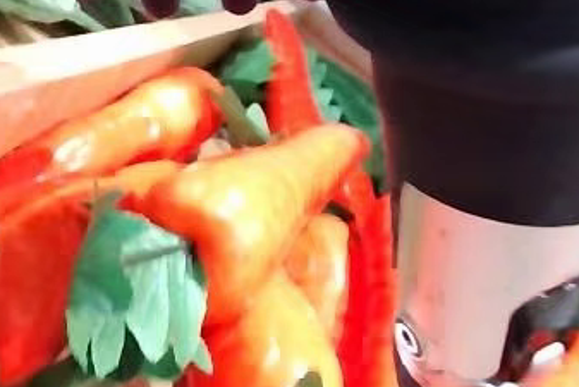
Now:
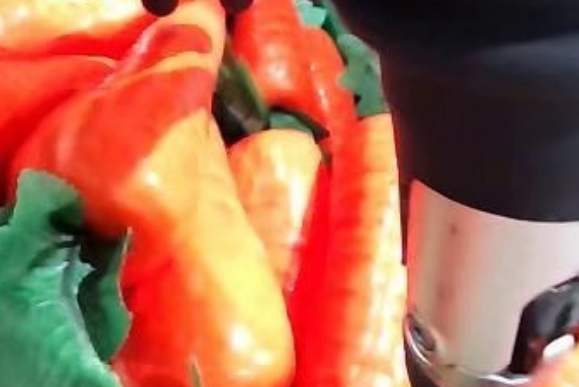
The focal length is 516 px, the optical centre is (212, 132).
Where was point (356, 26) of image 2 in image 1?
on the gripper
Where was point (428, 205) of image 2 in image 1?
on the gripper
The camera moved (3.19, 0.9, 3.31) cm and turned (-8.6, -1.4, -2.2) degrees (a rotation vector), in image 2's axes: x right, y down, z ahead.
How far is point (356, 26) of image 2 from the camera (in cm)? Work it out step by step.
Same point in image 1: it moves with the camera, so can't triangulate
Depth ≈ 6.6 cm
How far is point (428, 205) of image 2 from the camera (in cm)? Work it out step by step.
Same point in image 1: it moves with the camera, so can't triangulate
Depth ≈ 7.2 cm
